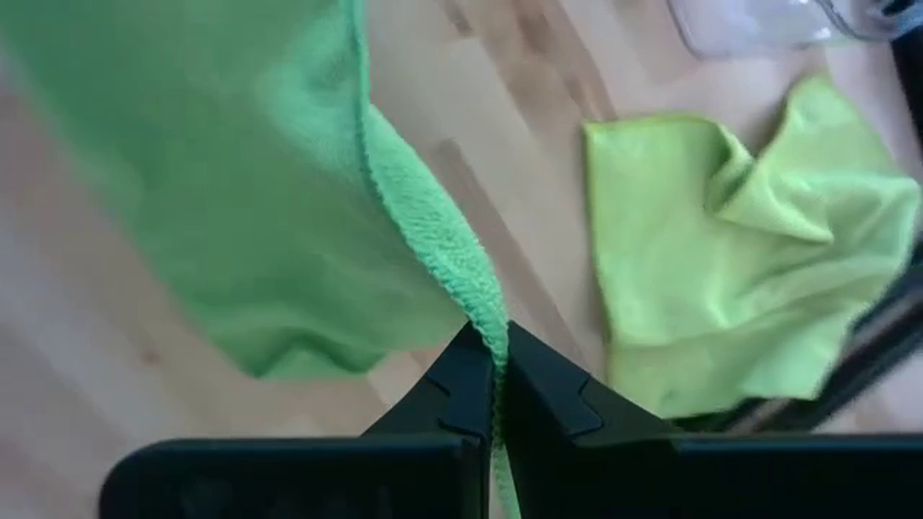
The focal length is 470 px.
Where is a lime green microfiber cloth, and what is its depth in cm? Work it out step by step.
Pixel: (752, 244)
Opposite edges: (743, 146), (781, 396)
Apparent span = √((781 − 743)² + (396 − 146)²) = 253 px
Real span ≈ 18.1 cm
Depth = focal length × real span / apparent span = 470 × 18.1 / 253 = 33.6 cm
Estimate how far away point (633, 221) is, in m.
0.321
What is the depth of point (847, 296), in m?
0.343
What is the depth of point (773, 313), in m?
0.350
